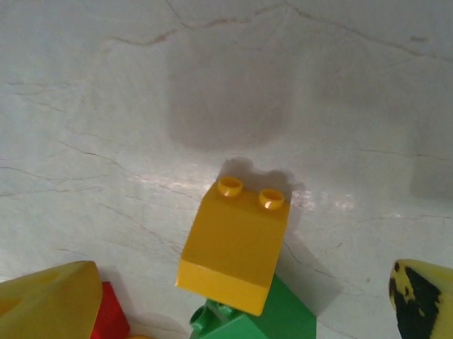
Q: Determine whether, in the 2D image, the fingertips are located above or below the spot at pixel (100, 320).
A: above
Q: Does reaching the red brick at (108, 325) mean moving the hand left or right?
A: left
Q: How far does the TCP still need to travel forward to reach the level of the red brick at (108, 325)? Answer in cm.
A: 3.7 cm
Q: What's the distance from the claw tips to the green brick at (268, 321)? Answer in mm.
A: 36 mm
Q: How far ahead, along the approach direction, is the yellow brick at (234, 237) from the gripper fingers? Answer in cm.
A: 2.0 cm
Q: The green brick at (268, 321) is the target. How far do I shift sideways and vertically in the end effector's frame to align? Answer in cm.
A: right 0.9 cm, down 3.3 cm
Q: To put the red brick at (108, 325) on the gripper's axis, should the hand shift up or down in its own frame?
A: down
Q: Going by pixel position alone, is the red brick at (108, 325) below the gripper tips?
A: yes
